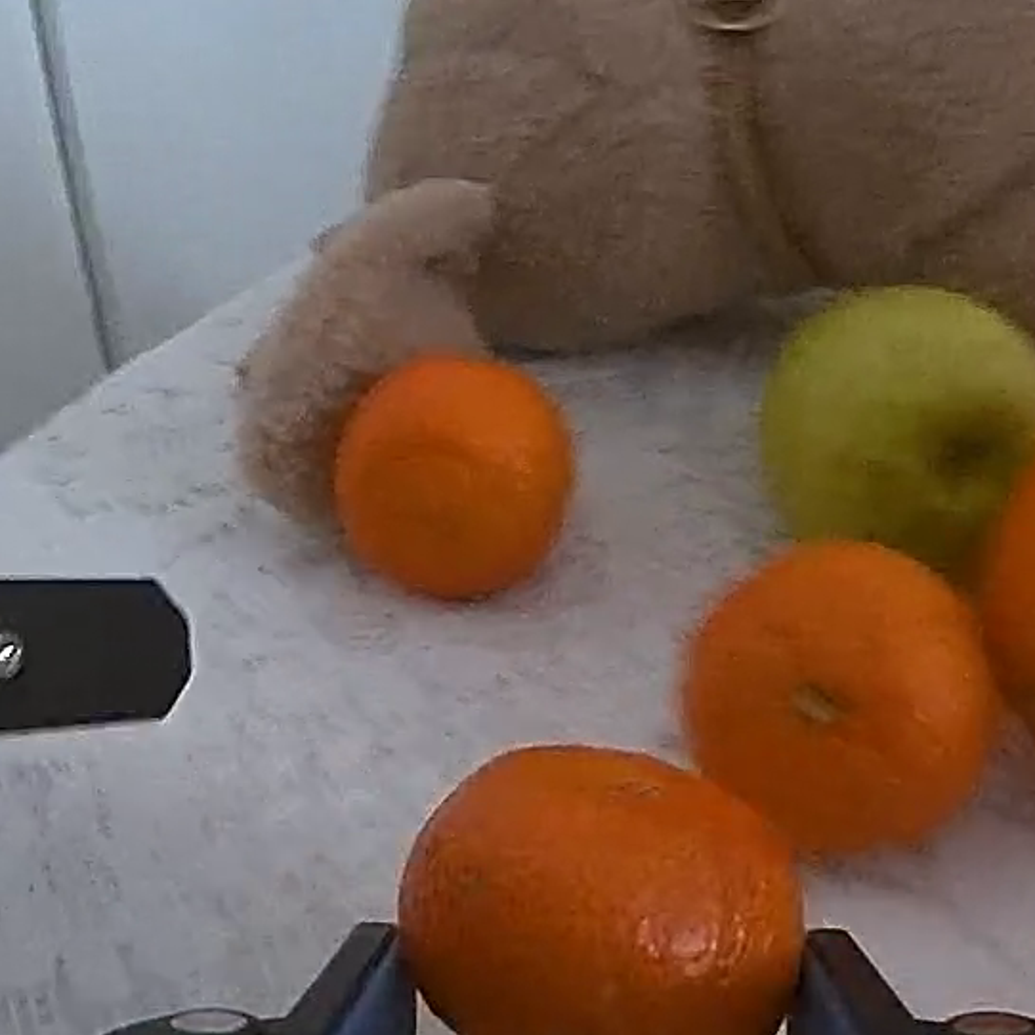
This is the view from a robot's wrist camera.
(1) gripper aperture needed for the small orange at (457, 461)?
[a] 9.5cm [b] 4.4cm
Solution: b
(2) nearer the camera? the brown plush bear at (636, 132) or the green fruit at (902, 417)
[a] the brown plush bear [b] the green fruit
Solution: b
